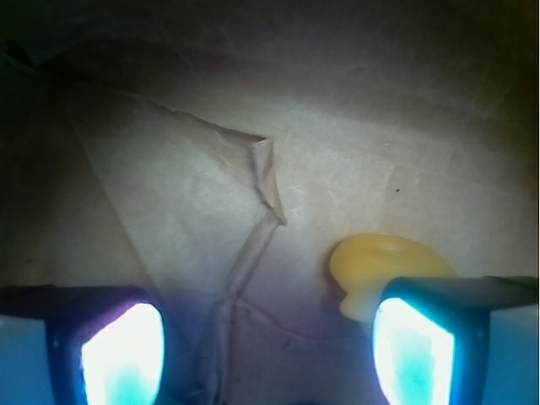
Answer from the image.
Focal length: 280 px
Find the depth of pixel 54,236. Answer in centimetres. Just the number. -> 9.2
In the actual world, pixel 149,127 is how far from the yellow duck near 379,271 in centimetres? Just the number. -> 9.0
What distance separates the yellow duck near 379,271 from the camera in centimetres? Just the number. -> 8.8
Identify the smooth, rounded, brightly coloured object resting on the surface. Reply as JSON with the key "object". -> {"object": "yellow rubbery toy, probably a rubber duck"}
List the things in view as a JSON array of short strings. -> ["yellow rubbery toy", "creased pale sheet", "two gripper fingers with glowing tips"]
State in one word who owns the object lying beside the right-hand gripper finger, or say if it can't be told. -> Unknown
